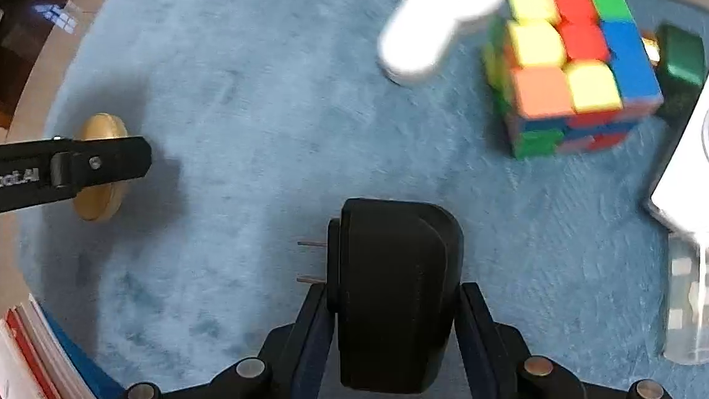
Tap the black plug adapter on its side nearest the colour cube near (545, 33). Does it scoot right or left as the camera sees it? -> left
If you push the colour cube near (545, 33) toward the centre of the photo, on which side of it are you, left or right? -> right
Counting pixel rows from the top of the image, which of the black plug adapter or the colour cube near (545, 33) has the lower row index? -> the colour cube
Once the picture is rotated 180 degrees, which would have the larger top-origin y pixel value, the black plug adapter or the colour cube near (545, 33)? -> the colour cube
